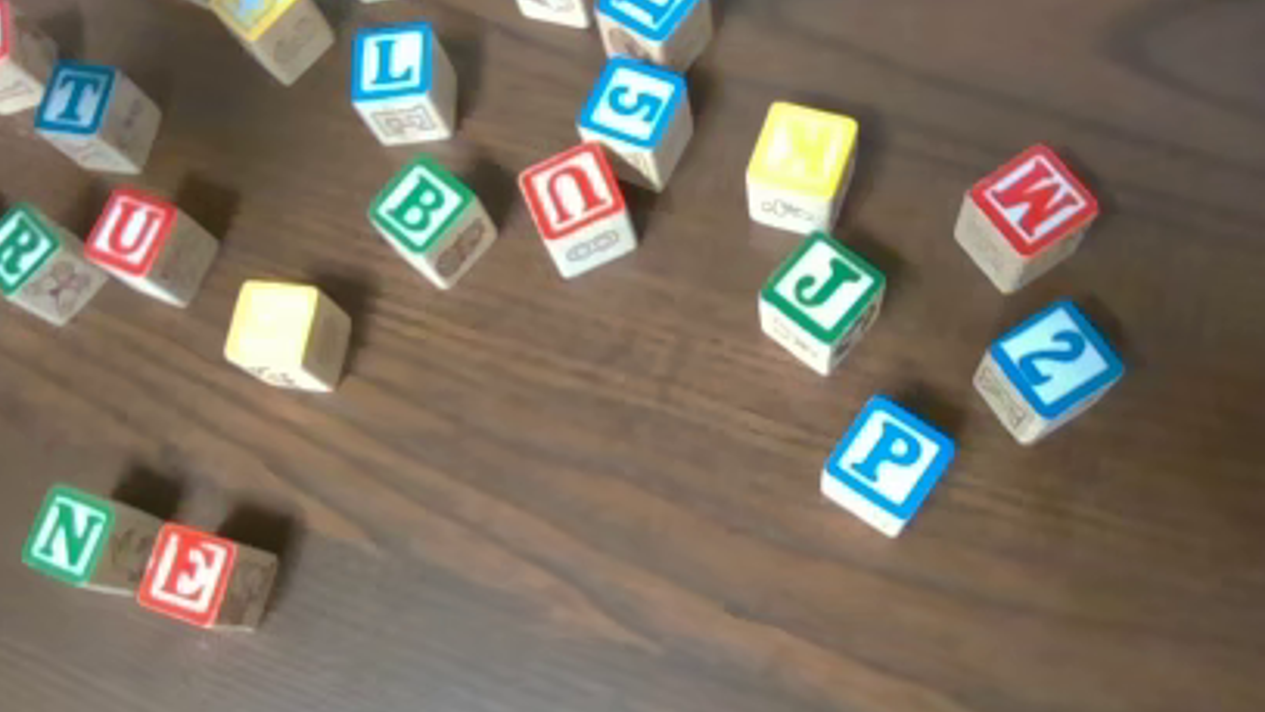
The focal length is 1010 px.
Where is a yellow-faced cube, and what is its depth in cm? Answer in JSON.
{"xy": [290, 328], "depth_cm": 35.3}
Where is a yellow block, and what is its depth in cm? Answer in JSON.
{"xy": [800, 163], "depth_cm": 33.3}
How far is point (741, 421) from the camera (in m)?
0.350
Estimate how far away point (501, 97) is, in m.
0.393
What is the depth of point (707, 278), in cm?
36.3
